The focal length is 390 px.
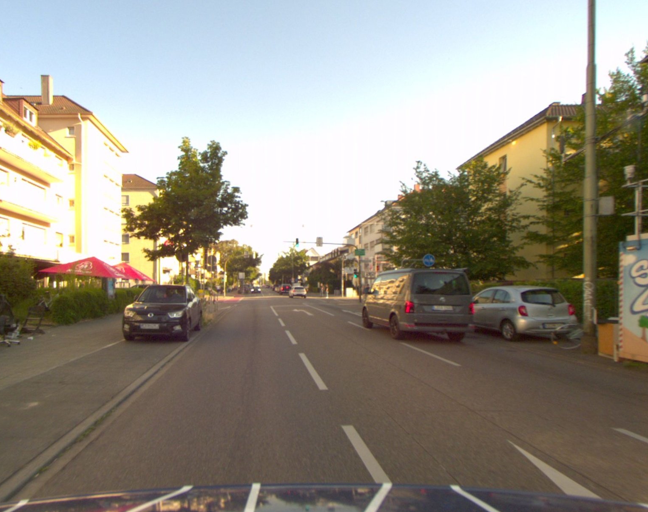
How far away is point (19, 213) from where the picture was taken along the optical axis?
19841 mm

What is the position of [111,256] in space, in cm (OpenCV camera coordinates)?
(-1932, -11, 3090)

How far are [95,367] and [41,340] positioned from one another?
14.8 ft

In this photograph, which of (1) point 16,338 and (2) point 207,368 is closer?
(2) point 207,368

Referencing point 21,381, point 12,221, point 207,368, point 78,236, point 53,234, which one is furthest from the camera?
point 78,236

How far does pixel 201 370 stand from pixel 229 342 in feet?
11.4

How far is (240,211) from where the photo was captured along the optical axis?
46.5 ft

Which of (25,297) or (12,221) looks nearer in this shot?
(25,297)

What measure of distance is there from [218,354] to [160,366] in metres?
1.69

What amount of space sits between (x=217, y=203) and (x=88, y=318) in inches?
298

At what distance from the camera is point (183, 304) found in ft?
38.7

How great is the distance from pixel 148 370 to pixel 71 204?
85.4 feet

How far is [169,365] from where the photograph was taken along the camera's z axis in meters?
7.51

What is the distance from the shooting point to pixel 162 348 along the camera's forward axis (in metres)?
9.38

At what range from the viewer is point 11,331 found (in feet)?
28.6

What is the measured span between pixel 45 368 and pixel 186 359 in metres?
2.88

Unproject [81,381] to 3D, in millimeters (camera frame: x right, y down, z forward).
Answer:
(-4363, 2162, 5889)

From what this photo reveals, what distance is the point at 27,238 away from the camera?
21.3 m

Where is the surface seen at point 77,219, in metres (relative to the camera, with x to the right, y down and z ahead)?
(-19.25, -2.93, 26.48)

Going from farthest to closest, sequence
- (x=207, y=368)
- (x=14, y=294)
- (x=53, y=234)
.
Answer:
(x=53, y=234) → (x=14, y=294) → (x=207, y=368)

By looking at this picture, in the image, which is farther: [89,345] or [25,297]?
[25,297]

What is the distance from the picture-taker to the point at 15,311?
11.7 meters

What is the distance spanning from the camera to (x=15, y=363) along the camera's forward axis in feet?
22.1
